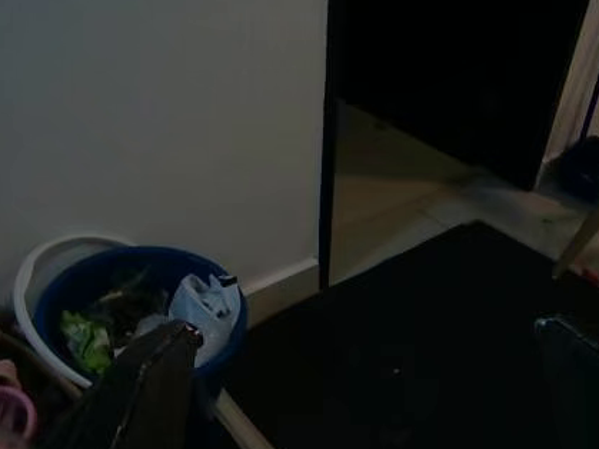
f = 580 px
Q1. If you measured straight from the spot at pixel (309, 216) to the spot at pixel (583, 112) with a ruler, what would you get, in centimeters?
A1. Somewhere around 99.5 centimeters.

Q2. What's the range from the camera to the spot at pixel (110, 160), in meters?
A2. The depth is 0.884 meters.

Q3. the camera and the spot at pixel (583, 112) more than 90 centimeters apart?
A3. Yes

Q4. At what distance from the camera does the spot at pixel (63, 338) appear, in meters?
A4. The camera is 0.802 meters from the spot at pixel (63, 338).

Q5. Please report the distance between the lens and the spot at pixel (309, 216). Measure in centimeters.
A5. Around 121.1 centimeters.

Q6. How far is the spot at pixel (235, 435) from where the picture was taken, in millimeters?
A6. I'd say 1005 millimeters.

